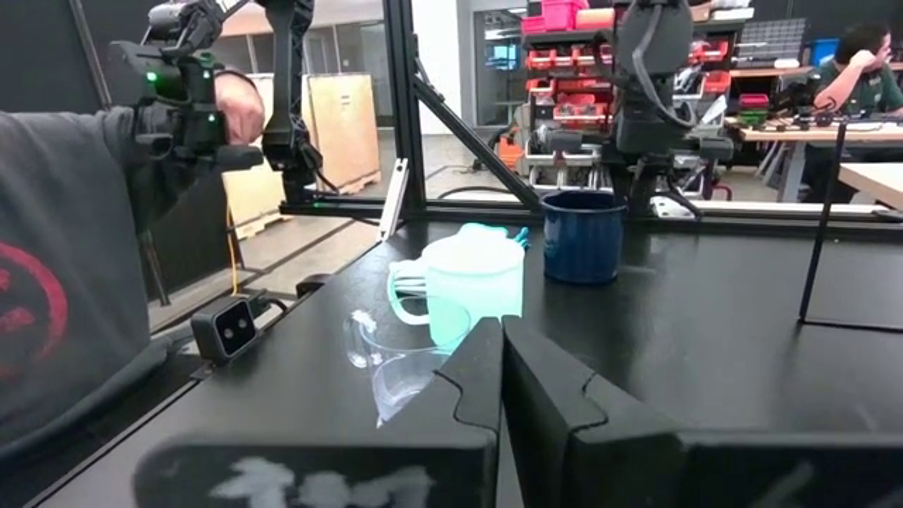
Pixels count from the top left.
Along the gripper's pointing direction, the dark navy mug lies ahead of the fingertips by 38.6 centimetres.
The arm's lateral step to align the jaws with the dark navy mug is 13.0 centimetres right.
